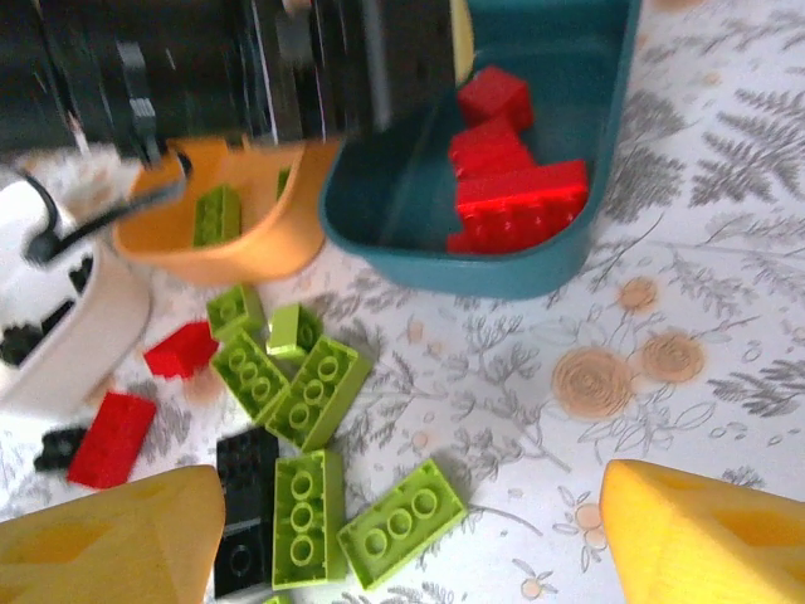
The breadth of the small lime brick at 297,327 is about 0.031 m.
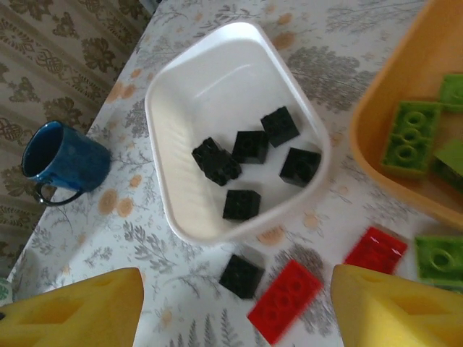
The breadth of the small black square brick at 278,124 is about 0.030 m.
